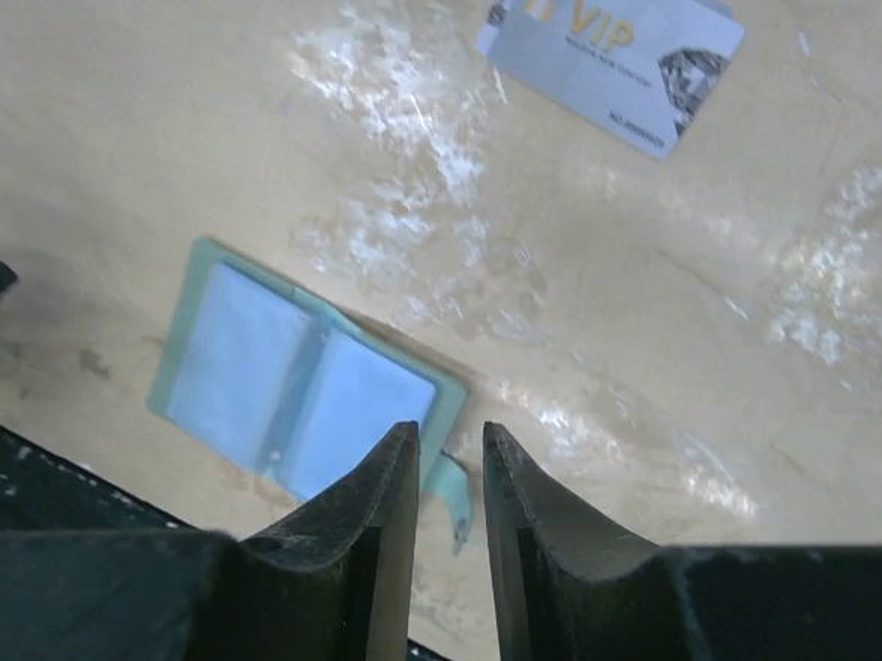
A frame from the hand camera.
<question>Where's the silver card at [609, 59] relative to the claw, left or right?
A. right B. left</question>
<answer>A.</answer>
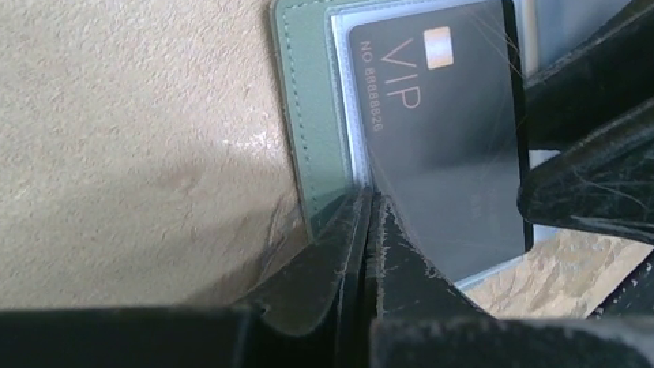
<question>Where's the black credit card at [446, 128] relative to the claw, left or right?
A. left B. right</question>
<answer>B.</answer>
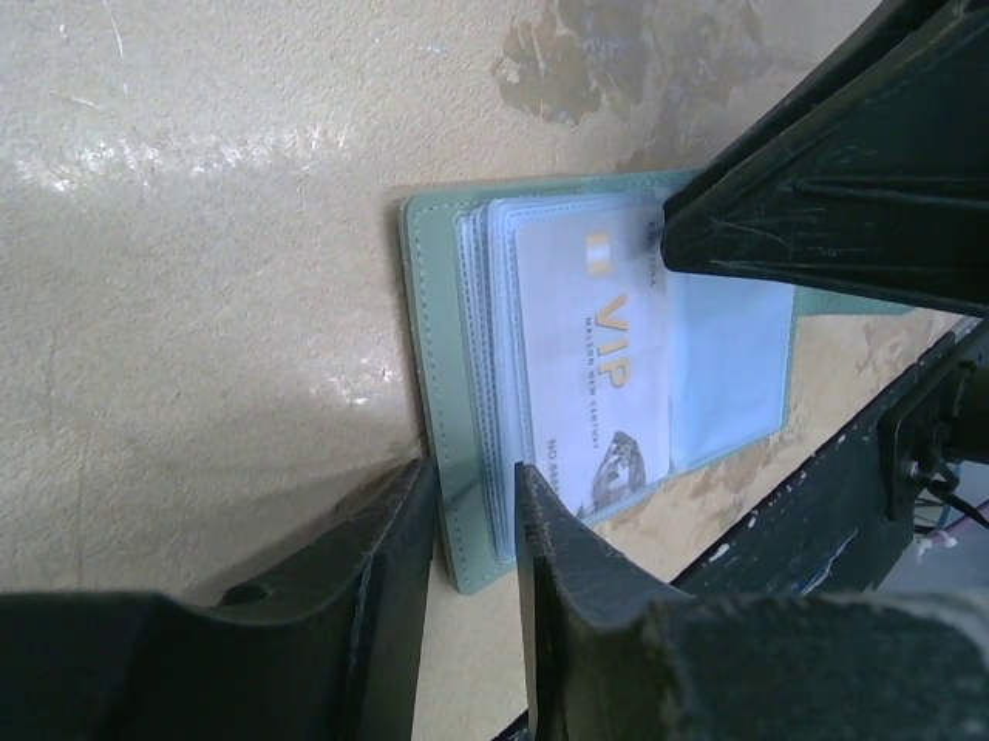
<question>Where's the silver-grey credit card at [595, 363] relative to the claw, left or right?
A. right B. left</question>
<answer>A.</answer>
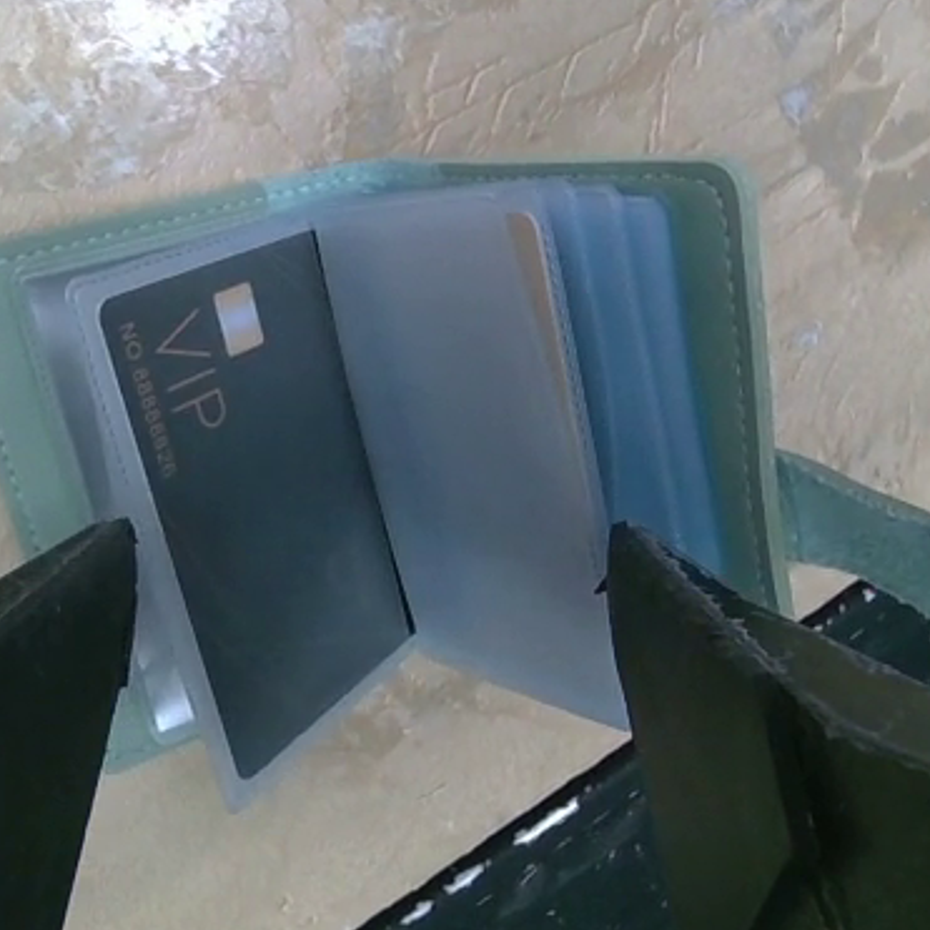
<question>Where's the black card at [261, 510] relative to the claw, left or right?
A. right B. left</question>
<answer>B.</answer>
